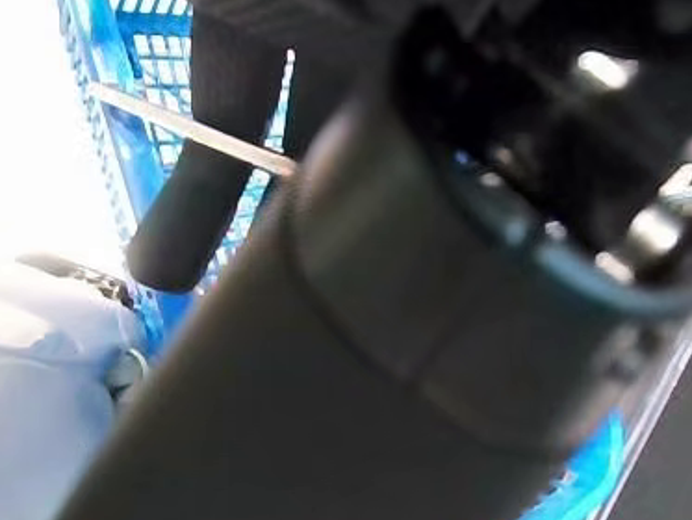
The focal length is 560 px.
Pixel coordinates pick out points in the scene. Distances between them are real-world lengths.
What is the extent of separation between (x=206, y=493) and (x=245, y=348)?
0.049 ft

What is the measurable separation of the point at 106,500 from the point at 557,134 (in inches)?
2.17

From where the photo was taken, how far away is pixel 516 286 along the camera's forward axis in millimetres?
46

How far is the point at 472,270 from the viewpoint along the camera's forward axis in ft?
0.152

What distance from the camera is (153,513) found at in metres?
0.056

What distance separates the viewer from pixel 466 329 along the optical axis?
0.047 meters

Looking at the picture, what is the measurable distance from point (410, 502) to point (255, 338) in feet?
0.069

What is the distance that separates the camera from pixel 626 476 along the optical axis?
0.424m

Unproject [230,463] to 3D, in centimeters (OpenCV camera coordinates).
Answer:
(-1.0, 1.9, 5.4)

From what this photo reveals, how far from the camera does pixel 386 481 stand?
0.052 metres

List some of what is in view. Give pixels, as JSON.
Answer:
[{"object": "blue basket", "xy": [88, 12]}]

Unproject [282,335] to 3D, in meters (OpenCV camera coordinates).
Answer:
(-0.005, 0.007, 0.050)

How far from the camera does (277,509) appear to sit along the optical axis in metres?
0.054

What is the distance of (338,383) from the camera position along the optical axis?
5.0cm
